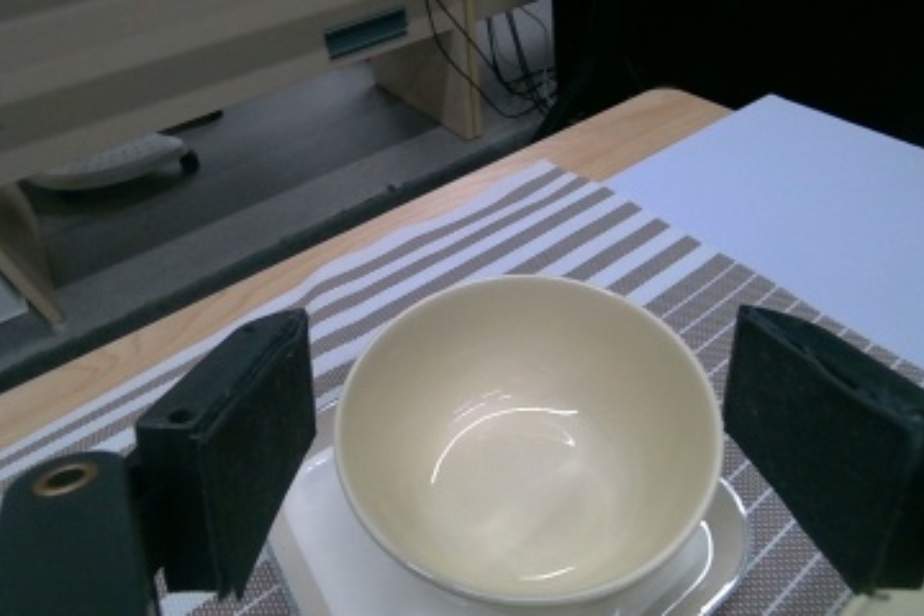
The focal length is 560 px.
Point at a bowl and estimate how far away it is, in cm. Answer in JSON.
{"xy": [527, 429], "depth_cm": 24.8}
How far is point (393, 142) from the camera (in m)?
1.67
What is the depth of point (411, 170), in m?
1.56
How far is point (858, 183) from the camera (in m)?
0.36
